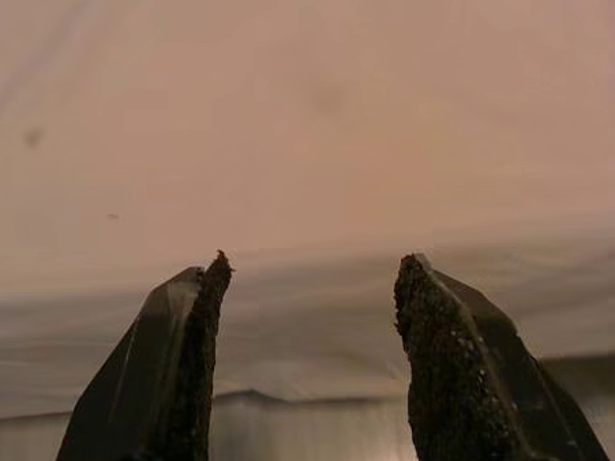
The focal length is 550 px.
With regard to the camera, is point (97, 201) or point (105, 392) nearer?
point (105, 392)

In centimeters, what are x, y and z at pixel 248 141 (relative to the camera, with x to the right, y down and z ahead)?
(-3.8, -5.7, 35.0)

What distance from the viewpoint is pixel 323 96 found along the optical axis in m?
0.36

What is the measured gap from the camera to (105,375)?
0.07m

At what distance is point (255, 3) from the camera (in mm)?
402

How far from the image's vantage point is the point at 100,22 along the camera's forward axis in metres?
0.40

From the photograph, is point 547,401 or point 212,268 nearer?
point 547,401

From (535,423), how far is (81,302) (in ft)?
1.00

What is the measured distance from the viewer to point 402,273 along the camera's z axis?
0.12 meters

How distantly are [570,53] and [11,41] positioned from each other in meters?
0.39

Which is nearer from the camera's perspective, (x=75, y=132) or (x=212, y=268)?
(x=212, y=268)

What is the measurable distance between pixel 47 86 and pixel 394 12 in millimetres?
249

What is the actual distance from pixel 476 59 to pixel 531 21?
0.05 meters

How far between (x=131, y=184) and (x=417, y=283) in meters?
0.27

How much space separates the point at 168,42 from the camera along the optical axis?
38.9 cm

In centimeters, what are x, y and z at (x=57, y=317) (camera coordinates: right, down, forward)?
(-15.6, 5.4, 33.7)

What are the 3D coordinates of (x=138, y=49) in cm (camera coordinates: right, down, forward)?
(-12.2, -13.0, 38.8)

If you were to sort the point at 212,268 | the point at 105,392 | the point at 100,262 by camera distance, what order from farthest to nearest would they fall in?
the point at 100,262 > the point at 212,268 > the point at 105,392

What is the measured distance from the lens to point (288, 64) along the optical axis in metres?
0.38

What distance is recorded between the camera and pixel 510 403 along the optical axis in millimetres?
72

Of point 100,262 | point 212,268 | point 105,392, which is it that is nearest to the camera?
point 105,392

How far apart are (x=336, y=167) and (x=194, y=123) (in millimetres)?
98

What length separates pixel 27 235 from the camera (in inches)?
12.87
